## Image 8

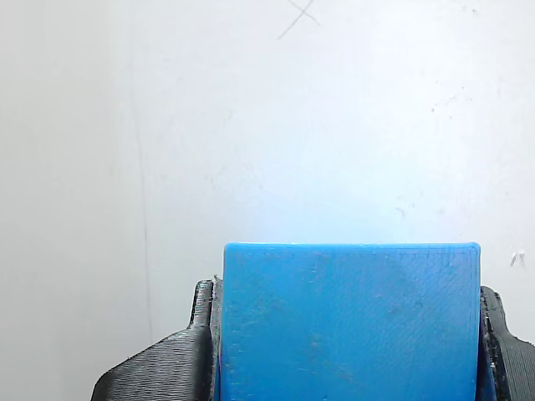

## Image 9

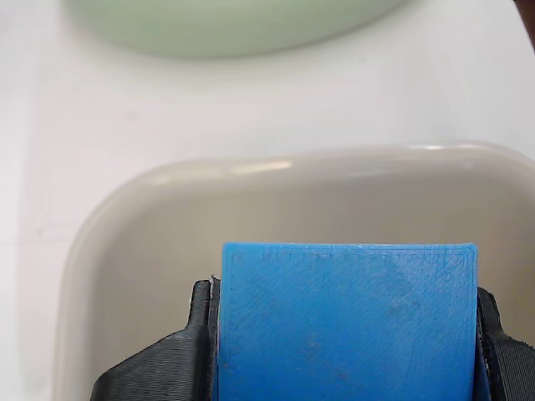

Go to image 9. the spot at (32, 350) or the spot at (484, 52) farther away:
The spot at (484, 52).
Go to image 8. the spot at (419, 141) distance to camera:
16.8 cm.
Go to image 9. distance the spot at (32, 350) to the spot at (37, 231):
7.1 cm.
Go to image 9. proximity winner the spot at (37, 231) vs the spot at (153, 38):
The spot at (37, 231).
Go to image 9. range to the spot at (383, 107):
31.4 cm.
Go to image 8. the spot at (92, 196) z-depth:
16.8 cm.
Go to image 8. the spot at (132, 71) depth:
17.6 cm.
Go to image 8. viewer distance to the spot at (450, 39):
17.5 cm.
